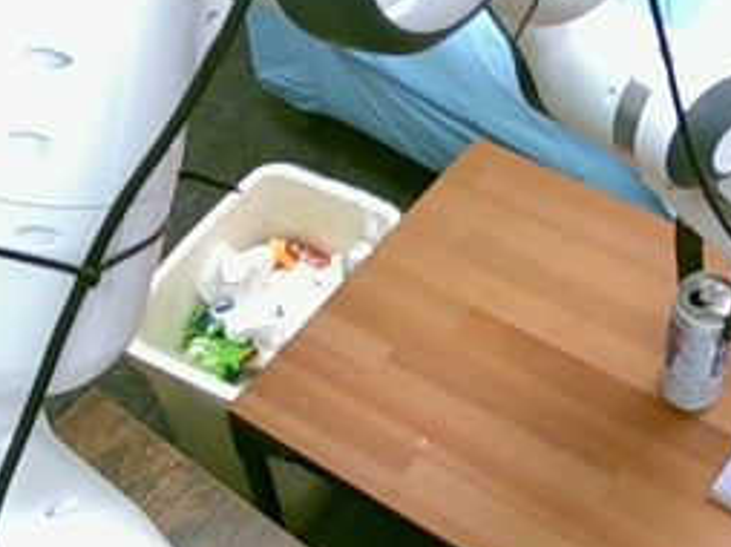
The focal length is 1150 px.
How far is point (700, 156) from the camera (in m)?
0.74
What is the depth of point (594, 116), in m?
0.78
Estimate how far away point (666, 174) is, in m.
0.76
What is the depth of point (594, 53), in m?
0.77
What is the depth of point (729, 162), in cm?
75.5
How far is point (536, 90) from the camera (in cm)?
80.9
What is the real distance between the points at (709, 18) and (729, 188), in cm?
14.8
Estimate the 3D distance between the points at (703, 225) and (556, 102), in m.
0.21
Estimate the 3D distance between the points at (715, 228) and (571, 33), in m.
0.23
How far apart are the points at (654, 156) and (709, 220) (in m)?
0.19
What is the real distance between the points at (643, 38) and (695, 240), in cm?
25.7
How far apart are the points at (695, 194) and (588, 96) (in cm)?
19.7
